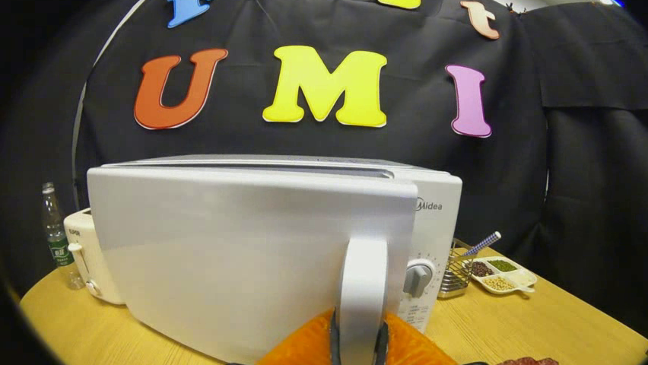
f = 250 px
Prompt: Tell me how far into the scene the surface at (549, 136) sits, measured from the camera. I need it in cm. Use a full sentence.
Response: The surface at (549, 136) sits 62.8 cm from the camera.

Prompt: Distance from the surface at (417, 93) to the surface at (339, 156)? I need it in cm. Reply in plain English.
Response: Straight-line distance, the surface at (339, 156) to the surface at (417, 93): 32.2 cm.

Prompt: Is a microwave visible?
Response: Yes

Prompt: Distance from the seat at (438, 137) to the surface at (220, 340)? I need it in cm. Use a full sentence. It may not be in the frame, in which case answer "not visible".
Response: not visible

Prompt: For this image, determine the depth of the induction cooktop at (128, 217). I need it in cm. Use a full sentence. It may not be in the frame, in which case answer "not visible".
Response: not visible

